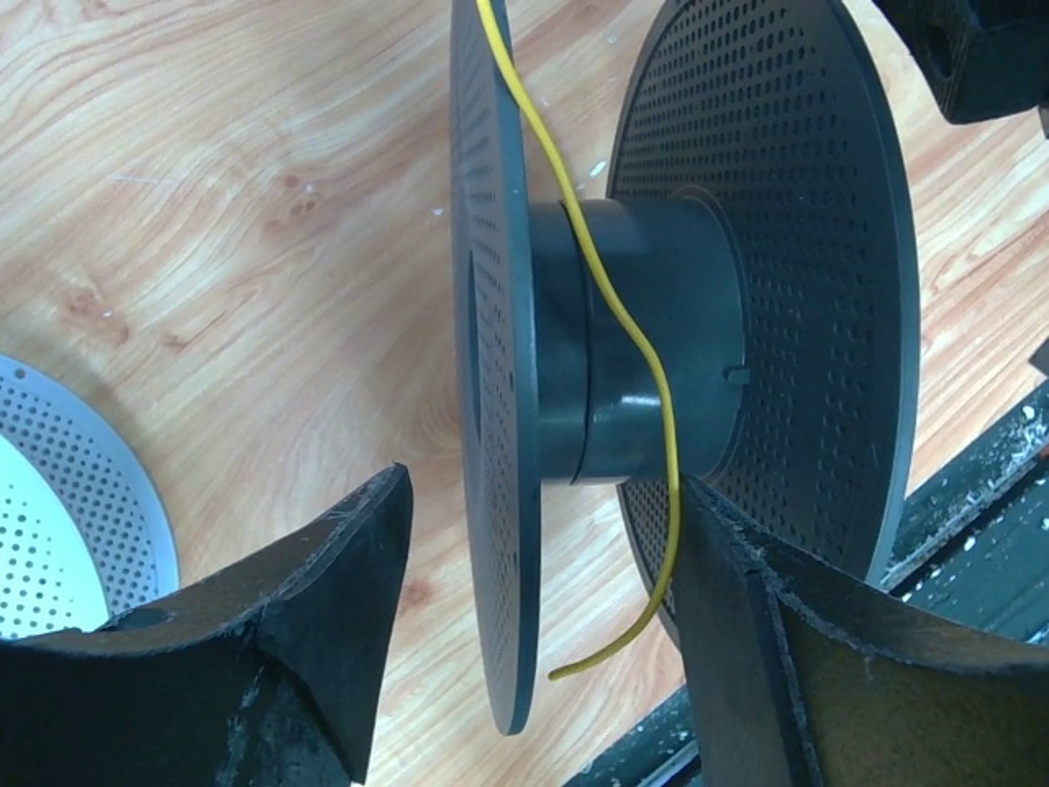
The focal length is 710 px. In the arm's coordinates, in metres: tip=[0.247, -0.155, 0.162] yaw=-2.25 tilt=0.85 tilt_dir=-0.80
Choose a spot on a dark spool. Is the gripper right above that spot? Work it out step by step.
Dark spool: pixel (797, 246)
Spot straight below the gripper: (490, 421)
Gap right in the image ≈ 0.052 m
Gap up in the image ≈ 0.050 m
Image right, in the arm's axes = (cos(yaw), sin(yaw)) = (cos(-2.25), sin(-2.25)) = (-0.628, -0.778)
Image up, in the arm's axes = (-sin(yaw), cos(yaw)) = (0.778, -0.628)
Move = gap right · image right + gap up · image up = 0.052 · (-0.628, -0.778) + 0.050 · (0.778, -0.628) = (0.006, -0.072) m
Goal = tip + move = (0.247, -0.155) + (0.006, -0.072) = (0.253, -0.227) m
Length of the move = √(0.006² + (-0.072)²) = 0.072 m
Lined up (within 0.02 m)? 0.072 ≥ 0.02, so no
